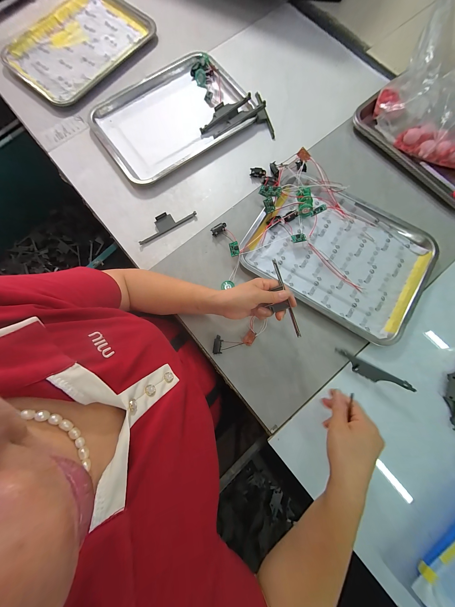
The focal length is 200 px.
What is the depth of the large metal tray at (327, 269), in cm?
41.0
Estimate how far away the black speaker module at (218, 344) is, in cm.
37.7
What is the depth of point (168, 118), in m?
0.47
